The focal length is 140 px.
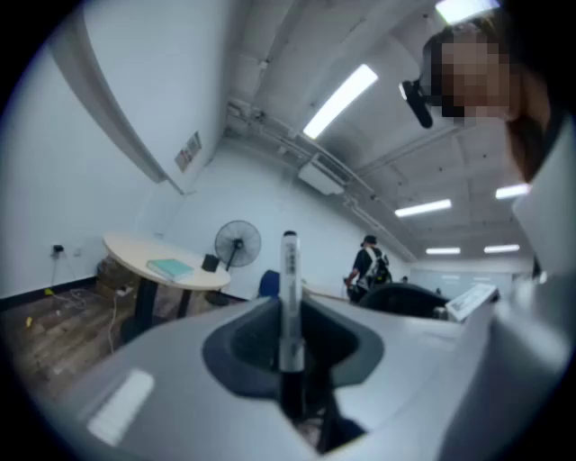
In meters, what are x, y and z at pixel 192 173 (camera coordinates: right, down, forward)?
(-1.652, -0.976, 1.919)

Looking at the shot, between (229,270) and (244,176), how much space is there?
1858 mm

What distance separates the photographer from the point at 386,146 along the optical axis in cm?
189.8

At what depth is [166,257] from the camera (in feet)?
2.274

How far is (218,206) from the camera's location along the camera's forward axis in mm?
2309

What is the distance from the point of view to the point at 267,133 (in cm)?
220.6

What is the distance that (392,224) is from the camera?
3861 mm

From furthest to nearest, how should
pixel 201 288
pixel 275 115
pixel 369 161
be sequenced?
1. pixel 369 161
2. pixel 275 115
3. pixel 201 288

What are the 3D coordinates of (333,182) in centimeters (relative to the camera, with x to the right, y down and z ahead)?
(89.9, -98.5, 260.5)

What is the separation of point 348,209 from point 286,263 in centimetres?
397.2

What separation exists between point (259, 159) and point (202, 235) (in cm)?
193.8

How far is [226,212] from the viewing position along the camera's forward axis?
2.363m

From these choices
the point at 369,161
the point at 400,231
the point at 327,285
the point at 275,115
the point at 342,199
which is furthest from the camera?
the point at 400,231

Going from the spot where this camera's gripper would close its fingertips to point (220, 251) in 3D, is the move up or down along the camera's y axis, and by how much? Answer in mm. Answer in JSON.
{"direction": "down", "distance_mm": 284}

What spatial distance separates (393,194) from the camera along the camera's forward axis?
10.018 ft

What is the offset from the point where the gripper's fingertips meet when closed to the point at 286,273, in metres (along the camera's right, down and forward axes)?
(-0.010, -0.018, 0.000)

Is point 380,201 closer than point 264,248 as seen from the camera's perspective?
No

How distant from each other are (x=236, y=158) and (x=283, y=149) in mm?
1011

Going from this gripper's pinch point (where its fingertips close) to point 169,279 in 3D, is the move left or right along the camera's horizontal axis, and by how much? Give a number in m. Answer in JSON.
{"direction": "left", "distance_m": 0.554}

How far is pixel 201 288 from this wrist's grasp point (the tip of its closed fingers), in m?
0.720

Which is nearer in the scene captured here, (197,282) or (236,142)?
(197,282)

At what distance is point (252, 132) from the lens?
2.280 m

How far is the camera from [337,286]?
3.245m

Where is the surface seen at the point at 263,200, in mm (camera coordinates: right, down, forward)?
(-527, -613, 2678)

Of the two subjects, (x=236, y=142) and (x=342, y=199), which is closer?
(x=236, y=142)

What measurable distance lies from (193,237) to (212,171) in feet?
4.248

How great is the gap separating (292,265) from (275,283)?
226.0 cm
